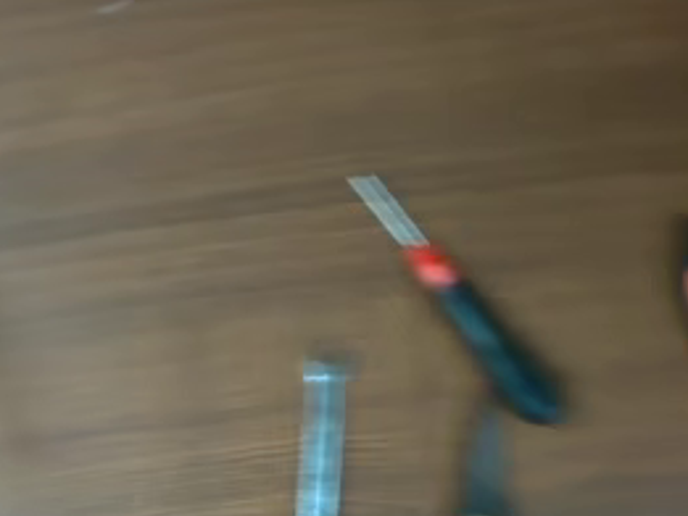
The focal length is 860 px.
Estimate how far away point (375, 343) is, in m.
0.401
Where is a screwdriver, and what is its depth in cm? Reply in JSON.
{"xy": [523, 380], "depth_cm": 37.5}
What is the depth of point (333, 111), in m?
0.431
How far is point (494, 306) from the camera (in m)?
0.400
